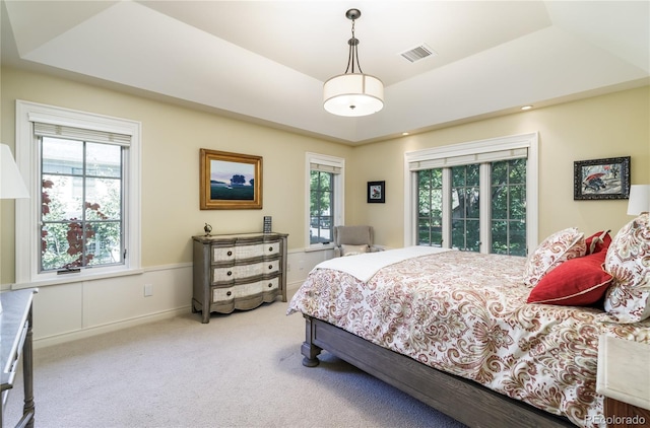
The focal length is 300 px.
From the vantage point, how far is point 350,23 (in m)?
2.92

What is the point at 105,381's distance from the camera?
2.19m

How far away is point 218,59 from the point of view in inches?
131

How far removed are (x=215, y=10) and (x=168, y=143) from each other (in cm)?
151

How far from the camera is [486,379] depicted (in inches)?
58.2

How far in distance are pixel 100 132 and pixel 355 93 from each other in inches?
102

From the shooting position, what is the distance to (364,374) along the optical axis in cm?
234

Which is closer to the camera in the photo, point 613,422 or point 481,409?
point 613,422

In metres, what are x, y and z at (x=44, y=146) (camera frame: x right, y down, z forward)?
(-2.59, -0.62, 2.79)

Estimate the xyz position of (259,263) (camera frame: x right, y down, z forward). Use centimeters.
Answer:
(-83, 63, 383)

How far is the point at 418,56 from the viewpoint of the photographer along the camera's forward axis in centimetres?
352

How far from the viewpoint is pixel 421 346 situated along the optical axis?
174cm

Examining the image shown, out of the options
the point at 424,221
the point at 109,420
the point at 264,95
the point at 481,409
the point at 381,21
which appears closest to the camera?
the point at 481,409

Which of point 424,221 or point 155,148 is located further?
point 424,221

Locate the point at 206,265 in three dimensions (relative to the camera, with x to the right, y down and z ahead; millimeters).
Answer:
(-1313, 569, 3346)

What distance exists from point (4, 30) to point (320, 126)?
3337mm

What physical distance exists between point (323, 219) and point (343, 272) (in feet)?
9.97

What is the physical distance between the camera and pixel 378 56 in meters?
3.52

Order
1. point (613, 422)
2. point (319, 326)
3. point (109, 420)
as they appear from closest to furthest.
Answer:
point (613, 422)
point (109, 420)
point (319, 326)

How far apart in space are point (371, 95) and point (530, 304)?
68.1 inches

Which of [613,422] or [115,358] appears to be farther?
[115,358]

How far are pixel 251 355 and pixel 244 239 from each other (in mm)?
1436

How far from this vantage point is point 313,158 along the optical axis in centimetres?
496
